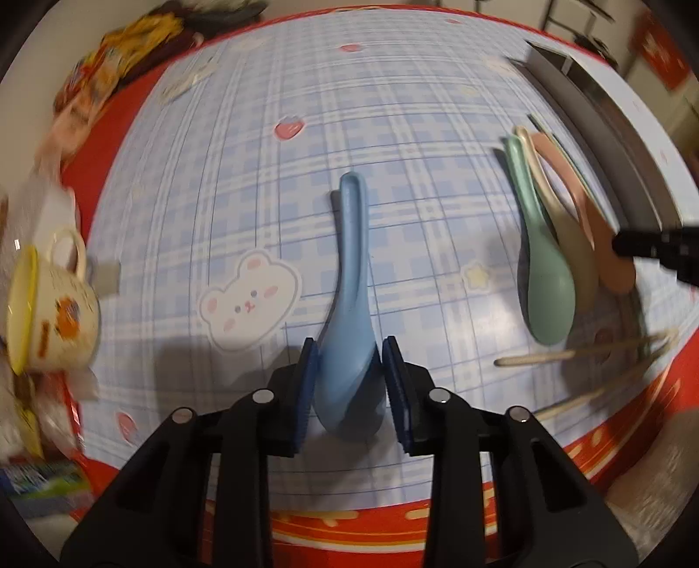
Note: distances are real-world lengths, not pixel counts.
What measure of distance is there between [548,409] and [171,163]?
35.3 cm

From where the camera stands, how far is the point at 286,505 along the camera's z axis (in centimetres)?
11.4

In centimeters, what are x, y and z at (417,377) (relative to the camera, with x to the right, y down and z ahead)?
(2.4, 3.4, 8.9)

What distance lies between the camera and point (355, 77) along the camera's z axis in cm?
20.4

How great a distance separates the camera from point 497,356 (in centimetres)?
13.1

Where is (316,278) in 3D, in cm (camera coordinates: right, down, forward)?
(-1.8, -0.1, 15.1)

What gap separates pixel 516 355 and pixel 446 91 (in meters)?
0.228

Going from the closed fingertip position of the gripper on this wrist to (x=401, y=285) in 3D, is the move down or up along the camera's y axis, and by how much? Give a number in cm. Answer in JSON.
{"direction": "up", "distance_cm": 3.2}

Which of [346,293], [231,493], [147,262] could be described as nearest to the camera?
[231,493]

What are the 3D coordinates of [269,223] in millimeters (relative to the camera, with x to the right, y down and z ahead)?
(-51, -36, 164)

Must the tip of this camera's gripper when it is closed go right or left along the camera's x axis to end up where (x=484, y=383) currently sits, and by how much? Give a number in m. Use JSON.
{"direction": "right", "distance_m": 0.074}

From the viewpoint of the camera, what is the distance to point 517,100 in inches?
7.42

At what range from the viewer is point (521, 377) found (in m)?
0.125

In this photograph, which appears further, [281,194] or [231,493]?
[281,194]

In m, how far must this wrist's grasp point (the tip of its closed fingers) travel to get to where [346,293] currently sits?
0.028

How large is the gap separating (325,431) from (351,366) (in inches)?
1.98

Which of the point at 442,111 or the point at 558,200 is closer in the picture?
the point at 558,200

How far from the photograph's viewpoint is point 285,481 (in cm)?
11.9

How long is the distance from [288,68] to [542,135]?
0.854ft

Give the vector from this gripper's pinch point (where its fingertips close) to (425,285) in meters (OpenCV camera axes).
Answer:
(0.042, -0.032, 0.015)

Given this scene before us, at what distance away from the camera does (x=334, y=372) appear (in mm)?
109

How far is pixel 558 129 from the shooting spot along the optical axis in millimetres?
176

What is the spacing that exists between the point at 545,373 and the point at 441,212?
121mm

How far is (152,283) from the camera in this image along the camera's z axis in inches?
6.31

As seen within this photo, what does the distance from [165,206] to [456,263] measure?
223mm

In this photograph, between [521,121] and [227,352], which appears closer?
[227,352]

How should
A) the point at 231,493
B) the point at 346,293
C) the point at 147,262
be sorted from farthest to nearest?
1. the point at 147,262
2. the point at 346,293
3. the point at 231,493
